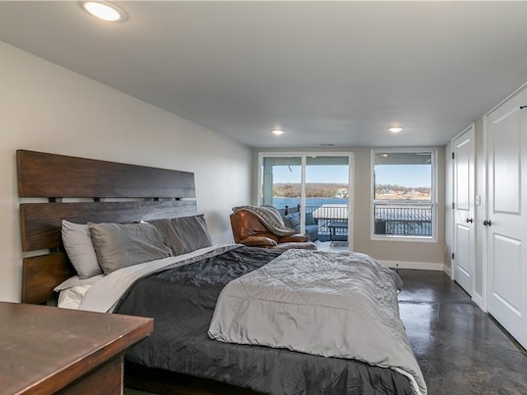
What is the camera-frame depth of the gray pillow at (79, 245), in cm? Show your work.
Opposite edges: (70, 221), (87, 278)
Actual span across the line of sight ~ 40.5 cm
Apparent span = sqrt((87 - 70)**2 + (278 - 221)**2) = 59 px
Focal length ~ 310 px
Depth = focal length * actual span / apparent span = 310 * 40.5 / 59 = 212.8 cm
